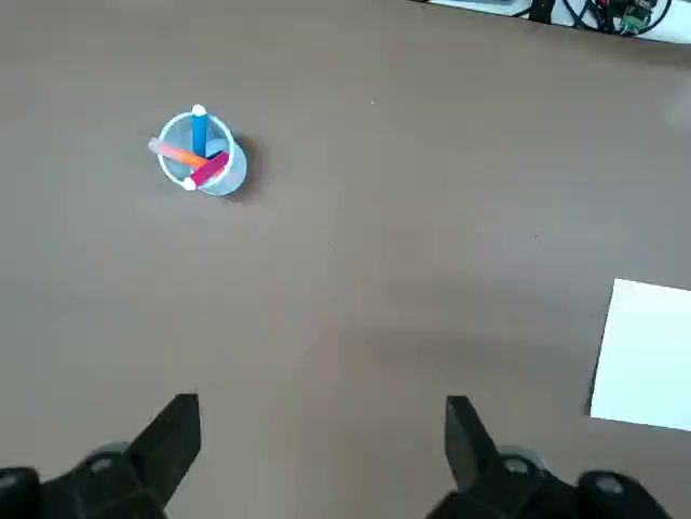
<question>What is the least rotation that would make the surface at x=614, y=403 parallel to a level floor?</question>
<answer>0 degrees</answer>
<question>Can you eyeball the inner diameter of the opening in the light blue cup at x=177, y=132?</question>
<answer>8.3 cm</answer>
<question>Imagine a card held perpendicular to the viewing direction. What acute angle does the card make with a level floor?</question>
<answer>3 degrees</answer>
